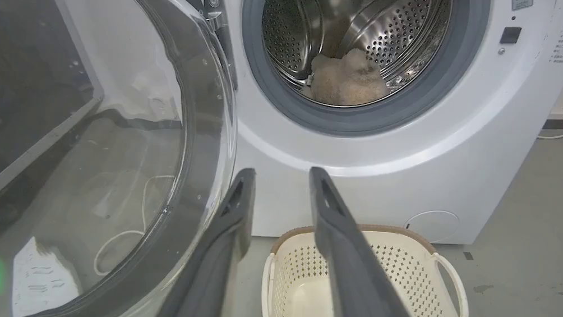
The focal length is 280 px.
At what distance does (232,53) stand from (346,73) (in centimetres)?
28.4

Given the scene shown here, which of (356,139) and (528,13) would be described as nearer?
(528,13)

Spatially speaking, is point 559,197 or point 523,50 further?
point 559,197

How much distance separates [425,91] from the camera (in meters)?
0.435

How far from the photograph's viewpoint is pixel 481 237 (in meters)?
0.659

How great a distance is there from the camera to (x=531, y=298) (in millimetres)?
536

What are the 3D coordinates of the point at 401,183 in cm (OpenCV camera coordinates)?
(23.1, 4.8, 52.1)

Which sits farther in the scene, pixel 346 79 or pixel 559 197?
pixel 559 197

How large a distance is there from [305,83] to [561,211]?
777 millimetres

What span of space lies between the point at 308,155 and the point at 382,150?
135mm

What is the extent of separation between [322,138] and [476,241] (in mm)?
494

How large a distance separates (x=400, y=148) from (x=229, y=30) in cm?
35.0

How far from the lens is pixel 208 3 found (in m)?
0.380

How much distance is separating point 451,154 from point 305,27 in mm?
497

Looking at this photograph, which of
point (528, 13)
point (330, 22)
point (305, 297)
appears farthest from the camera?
point (330, 22)

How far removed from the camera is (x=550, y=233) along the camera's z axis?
2.130 feet

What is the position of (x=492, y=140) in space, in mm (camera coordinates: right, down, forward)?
(351, -30, 443)

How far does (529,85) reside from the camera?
0.380 metres

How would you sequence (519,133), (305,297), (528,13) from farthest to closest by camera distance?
(305,297) > (519,133) > (528,13)

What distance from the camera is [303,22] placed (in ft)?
2.395

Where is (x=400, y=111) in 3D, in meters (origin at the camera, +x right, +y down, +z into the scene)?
(0.198, -0.078, 0.453)

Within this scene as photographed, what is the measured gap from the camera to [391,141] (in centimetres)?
48.8

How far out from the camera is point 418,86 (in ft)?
1.501
